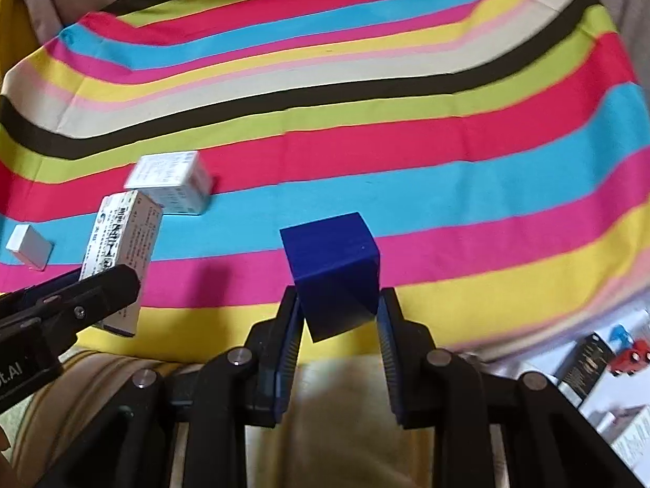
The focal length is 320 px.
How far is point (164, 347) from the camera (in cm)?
19.4
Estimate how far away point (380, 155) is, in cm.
28.4
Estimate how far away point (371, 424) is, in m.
0.124
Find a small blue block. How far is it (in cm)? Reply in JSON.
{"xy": [331, 255], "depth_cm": 9.5}
